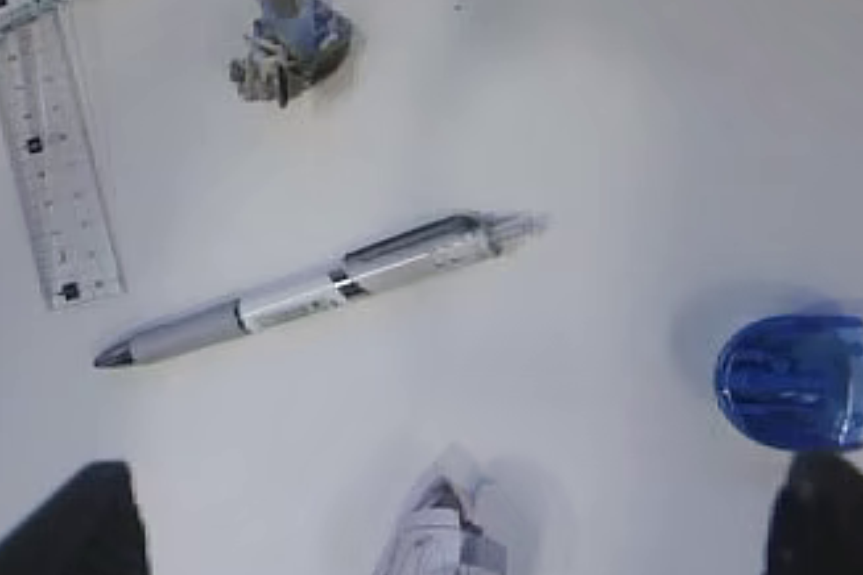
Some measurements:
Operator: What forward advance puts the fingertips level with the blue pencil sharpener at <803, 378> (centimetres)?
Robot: That'd be 18.9 centimetres.
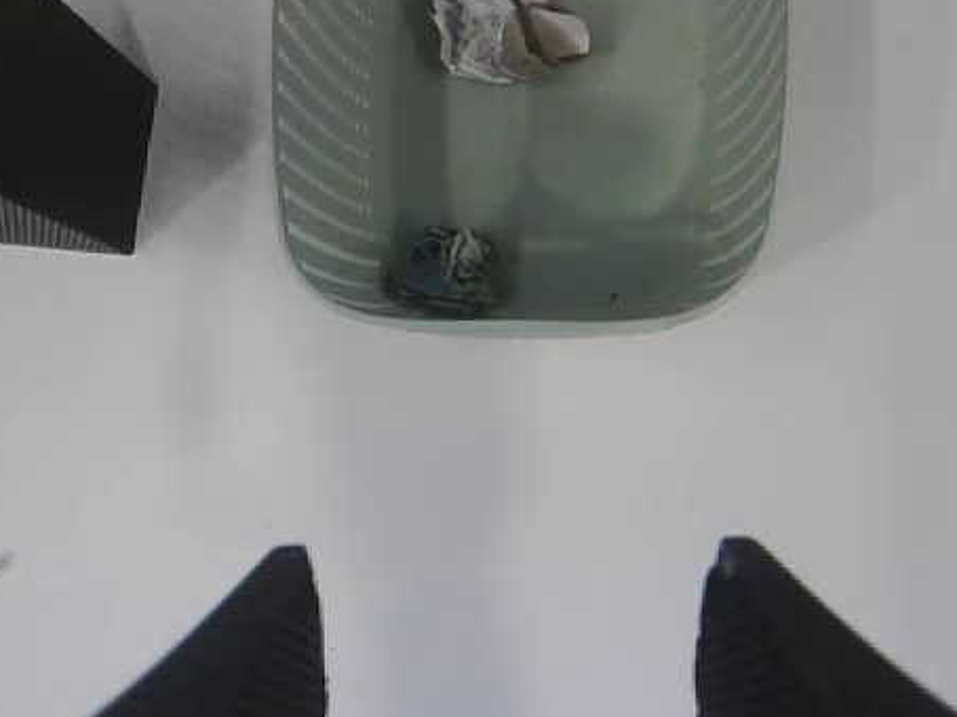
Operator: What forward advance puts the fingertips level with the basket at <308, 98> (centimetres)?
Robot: That'd be 25.4 centimetres.
